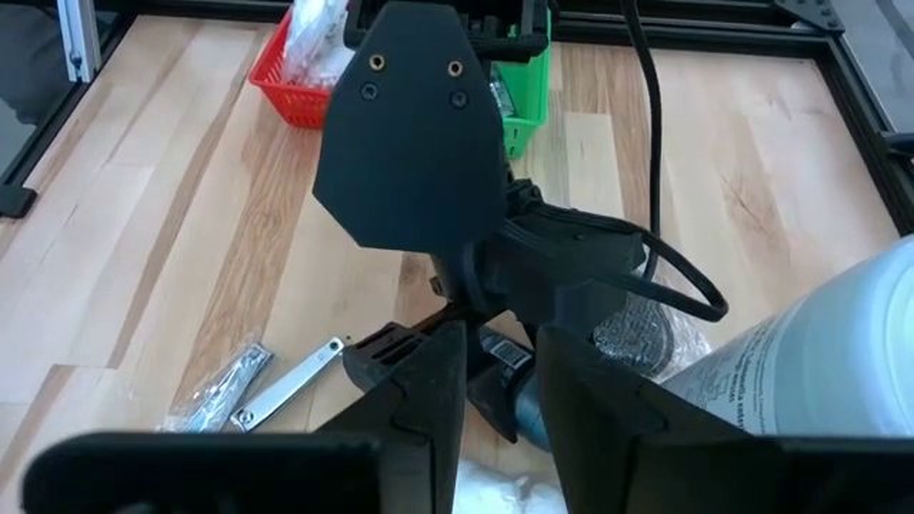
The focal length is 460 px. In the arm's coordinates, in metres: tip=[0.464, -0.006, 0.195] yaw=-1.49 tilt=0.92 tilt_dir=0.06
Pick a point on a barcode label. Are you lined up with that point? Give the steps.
Barcode label: at (519, 356)
Going straight down, the gripper lands at: (465, 466)
Offset right in the image: about 0.031 m
Offset up in the image: about 0.058 m
Image right, in the arm's axes = (cos(yaw), sin(yaw)) = (cos(-1.49), sin(-1.49)) = (0.081, -0.997)
Image up, in the arm's axes = (-sin(yaw), cos(yaw)) = (0.997, 0.081)
Move = offset right * image right + offset up * image up = 0.031 * (0.081, -0.997) + 0.058 * (0.997, 0.081) = (0.060, -0.026) m
Goal = tip + move = (0.464, -0.006) + (0.060, -0.026) = (0.524, -0.032) m
Distance to move = sqrt(0.060^2 + (-0.026)^2) = 0.065 m
Lined up (within 0.02 m)? 0.065 >= 0.02, so no
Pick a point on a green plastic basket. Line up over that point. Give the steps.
Green plastic basket: at (519, 134)
Going straight down, the gripper lands at: (465, 466)
Offset right in the image: about 0.040 m
Offset up in the image: about 0.235 m
Image right, in the arm's axes = (cos(yaw), sin(yaw)) = (cos(-1.49), sin(-1.49)) = (0.081, -0.997)
Image up, in the arm's axes = (-sin(yaw), cos(yaw)) = (0.997, 0.081)
Move = offset right * image right + offset up * image up = 0.040 * (0.081, -0.997) + 0.235 * (0.997, 0.081) = (0.238, -0.021) m
Goal = tip + move = (0.464, -0.006) + (0.238, -0.021) = (0.702, -0.027) m
Distance to move = sqrt(0.238^2 + (-0.021)^2) = 0.239 m
Lined up before the move (within 0.02 m)? 0.239 >= 0.02, so no
